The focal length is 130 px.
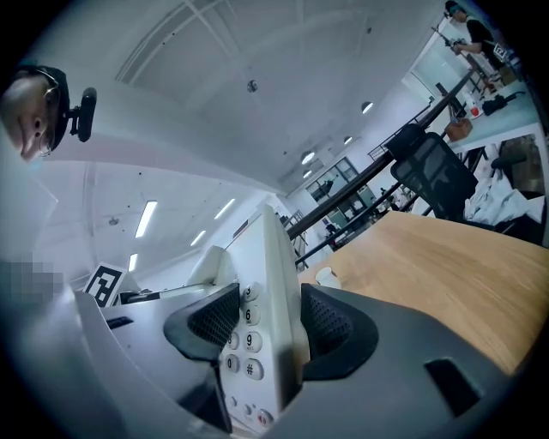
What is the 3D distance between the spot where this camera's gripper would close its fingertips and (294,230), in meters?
0.775

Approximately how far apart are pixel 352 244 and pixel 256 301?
26.99 inches

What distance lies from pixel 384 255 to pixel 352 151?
20.140 feet

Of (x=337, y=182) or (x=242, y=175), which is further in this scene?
(x=337, y=182)

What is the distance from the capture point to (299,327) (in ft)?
0.249

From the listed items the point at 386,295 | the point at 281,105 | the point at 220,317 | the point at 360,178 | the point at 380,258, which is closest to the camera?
the point at 220,317

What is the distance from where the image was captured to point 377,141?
4.180 meters

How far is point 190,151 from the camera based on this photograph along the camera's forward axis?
111.1 cm

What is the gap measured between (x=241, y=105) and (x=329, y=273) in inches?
117.46

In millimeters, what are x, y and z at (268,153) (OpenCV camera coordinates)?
(-169, -2078, 3683)

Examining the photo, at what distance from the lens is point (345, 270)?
0.494 meters

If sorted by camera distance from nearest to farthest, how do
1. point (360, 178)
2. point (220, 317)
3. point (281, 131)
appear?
point (220, 317) → point (360, 178) → point (281, 131)

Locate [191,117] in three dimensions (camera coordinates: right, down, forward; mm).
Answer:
(-1372, -1736, 1619)

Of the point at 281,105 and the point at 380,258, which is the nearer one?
the point at 380,258

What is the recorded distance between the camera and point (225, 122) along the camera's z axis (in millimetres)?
2091

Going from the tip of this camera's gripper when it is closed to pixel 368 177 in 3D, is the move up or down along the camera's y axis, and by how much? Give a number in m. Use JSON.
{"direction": "up", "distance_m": 0.334}

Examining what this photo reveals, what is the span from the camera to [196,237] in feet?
17.841

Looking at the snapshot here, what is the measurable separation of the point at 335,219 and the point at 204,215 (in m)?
5.768

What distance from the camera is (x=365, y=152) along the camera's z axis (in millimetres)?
4515

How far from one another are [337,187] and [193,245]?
23.786 feet

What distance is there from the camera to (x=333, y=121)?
154.45 inches

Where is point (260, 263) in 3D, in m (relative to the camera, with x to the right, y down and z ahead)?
(-0.011, 0.035, 0.104)

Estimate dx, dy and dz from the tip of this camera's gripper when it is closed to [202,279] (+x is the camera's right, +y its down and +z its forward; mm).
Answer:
(-78, 16, 30)

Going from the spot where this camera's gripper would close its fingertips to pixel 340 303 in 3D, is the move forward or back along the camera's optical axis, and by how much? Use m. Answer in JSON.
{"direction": "back", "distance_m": 0.046}

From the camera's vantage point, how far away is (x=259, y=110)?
2275mm

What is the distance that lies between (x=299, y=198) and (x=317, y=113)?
3.773 m

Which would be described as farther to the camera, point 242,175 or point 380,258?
point 242,175
